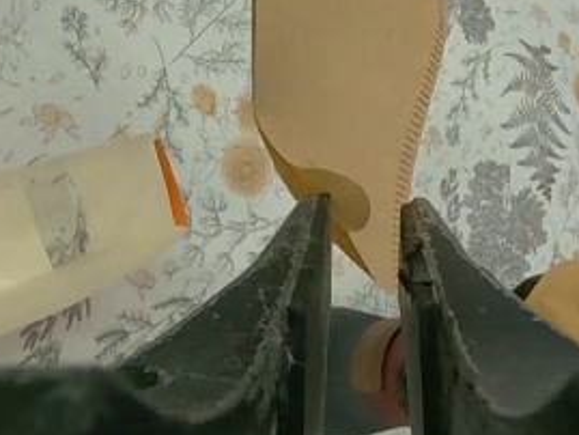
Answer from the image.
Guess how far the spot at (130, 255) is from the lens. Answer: Around 0.424 m.
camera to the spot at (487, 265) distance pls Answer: Around 0.714 m.
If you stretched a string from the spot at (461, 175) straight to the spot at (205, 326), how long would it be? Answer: Around 0.639 m.
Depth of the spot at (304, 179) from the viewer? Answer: Around 0.155 m.
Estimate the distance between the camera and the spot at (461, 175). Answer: Around 0.711 m.
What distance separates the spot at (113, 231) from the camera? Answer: Around 0.476 m.
